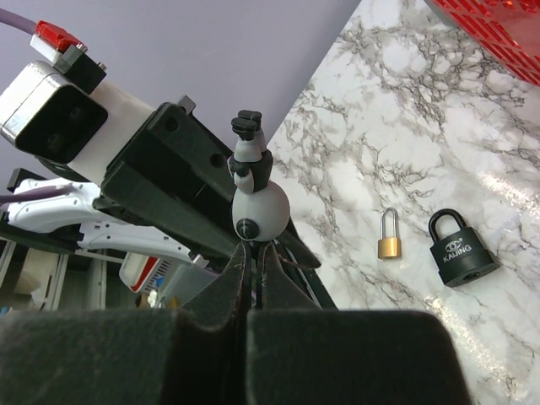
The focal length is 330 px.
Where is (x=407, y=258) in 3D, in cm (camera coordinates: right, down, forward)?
(17.7, 7.1, 43.1)

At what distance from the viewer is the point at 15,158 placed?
636 millimetres

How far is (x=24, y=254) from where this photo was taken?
2.416m

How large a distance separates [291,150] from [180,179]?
0.537 metres

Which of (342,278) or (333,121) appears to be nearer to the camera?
(342,278)

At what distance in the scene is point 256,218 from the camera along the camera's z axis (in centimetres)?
12.9

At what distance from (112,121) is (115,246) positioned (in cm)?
37.3

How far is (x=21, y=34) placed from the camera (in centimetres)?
52.3

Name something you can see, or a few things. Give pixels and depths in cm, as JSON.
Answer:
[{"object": "grey astronaut charm", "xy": [261, 207], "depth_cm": 12.9}]

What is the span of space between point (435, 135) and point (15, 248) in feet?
9.365

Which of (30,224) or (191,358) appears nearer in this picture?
(191,358)

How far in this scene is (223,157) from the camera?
0.192 metres

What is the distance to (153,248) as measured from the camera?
54.5cm

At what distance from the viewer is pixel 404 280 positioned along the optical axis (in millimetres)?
425

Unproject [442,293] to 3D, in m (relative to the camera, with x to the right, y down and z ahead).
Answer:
(0.199, 0.104, 0.384)

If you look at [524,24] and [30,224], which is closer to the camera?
[524,24]

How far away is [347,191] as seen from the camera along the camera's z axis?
1.799 feet

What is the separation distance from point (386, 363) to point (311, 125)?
0.675 metres
